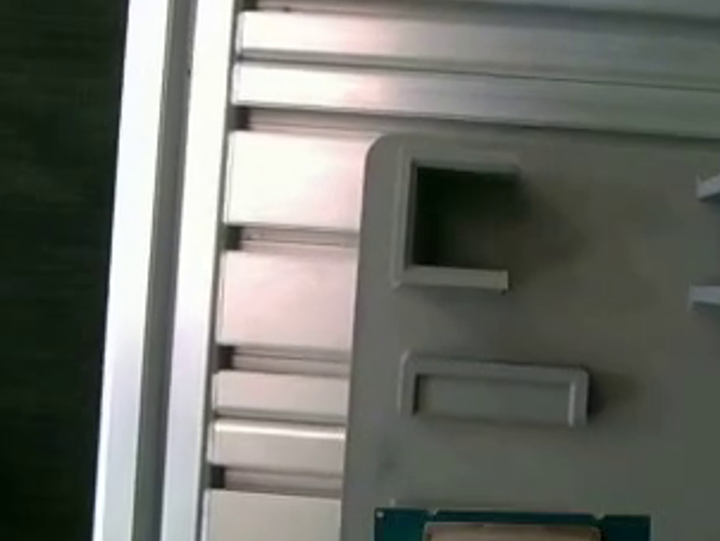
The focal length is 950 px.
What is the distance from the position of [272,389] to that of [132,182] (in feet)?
0.274

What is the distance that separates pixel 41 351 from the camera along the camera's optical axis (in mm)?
1199

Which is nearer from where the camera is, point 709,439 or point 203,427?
point 709,439

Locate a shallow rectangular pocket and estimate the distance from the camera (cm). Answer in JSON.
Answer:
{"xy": [494, 392], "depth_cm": 29.3}

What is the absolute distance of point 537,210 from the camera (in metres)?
0.302

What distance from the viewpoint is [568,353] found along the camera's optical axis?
0.986ft

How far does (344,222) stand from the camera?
0.316 metres

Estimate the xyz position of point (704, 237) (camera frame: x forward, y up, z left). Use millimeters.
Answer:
(296, 11, -111)

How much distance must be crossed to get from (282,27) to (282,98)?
24 millimetres

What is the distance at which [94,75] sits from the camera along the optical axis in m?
1.198

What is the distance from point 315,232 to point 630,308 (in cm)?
10.6

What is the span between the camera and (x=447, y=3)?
313 mm

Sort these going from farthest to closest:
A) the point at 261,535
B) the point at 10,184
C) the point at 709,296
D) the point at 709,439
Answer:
the point at 10,184 → the point at 261,535 → the point at 709,439 → the point at 709,296

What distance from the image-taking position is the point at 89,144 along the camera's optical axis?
1198mm

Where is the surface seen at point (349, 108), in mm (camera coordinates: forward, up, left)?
(316, 54, 3)

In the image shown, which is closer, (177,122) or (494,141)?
(494,141)

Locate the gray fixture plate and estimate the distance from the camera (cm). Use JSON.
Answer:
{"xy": [694, 427], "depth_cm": 29.6}

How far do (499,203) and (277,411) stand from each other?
0.101m

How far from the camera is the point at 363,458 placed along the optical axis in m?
0.307
